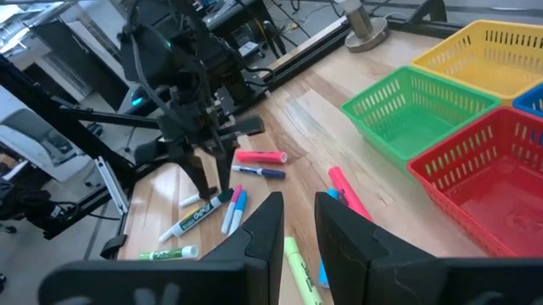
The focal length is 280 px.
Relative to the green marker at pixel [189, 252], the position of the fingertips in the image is higher.
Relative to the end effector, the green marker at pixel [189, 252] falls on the left.
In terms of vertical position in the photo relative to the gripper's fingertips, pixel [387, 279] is further down.
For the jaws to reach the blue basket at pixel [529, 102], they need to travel 23.4 centimeters right, 1.1 centimeters up and 16.6 centimeters forward.
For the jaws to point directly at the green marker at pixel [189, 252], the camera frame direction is down.
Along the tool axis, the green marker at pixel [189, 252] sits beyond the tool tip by 22.9 centimeters.
